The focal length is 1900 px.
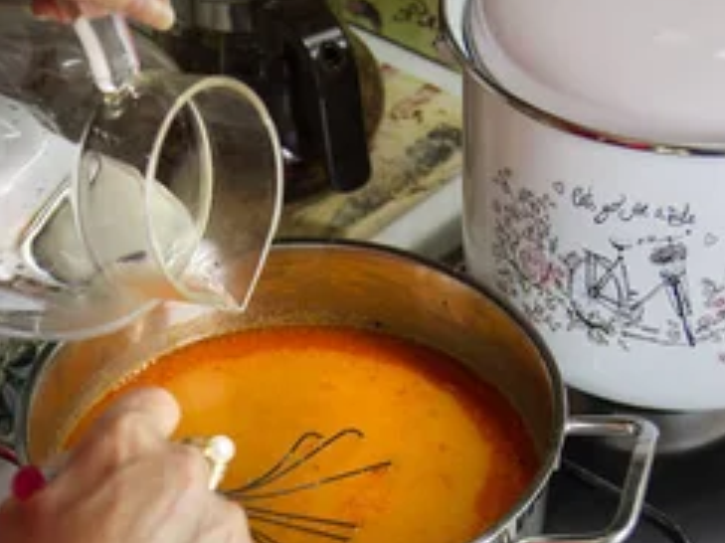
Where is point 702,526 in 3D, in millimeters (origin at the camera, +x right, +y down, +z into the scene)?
(162, 121, 899)

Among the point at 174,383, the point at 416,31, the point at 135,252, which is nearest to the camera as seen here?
the point at 135,252

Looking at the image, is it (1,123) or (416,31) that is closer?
(1,123)

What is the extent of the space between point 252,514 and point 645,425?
0.57 ft

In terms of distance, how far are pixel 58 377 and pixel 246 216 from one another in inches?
4.3

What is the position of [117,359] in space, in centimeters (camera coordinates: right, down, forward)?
(-11, 4, 88)

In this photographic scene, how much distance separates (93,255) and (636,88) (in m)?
0.23

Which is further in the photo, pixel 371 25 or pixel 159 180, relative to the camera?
pixel 371 25

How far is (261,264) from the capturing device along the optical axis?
2.73 ft

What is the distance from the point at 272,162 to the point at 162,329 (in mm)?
128

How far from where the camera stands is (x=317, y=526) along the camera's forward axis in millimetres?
800

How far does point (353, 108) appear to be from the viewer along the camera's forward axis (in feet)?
3.34

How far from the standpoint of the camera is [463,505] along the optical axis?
815 millimetres

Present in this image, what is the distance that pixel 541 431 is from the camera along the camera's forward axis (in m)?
0.84

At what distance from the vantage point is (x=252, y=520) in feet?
2.65

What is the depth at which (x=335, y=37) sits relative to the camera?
988 millimetres

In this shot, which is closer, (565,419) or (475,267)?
(565,419)

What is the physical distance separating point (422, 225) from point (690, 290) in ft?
0.92

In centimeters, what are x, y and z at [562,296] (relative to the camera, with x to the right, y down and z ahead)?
(9, 1, 85)

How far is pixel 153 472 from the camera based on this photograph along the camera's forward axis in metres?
0.68

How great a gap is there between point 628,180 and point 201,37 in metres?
0.31

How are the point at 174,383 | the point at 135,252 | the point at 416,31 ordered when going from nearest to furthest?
the point at 135,252, the point at 174,383, the point at 416,31

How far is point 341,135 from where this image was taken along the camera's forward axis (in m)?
1.02
